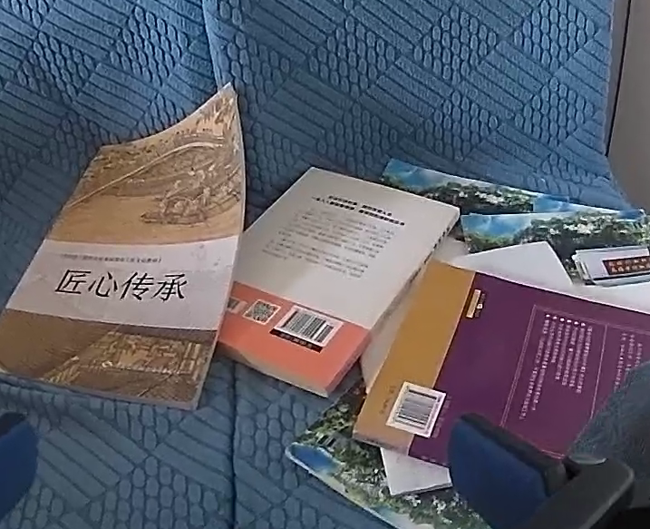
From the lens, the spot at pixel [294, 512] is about 372 mm away.
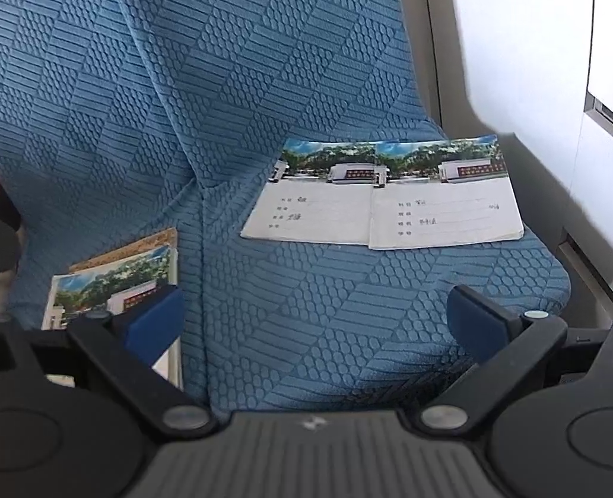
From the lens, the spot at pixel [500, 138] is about 615 mm away.
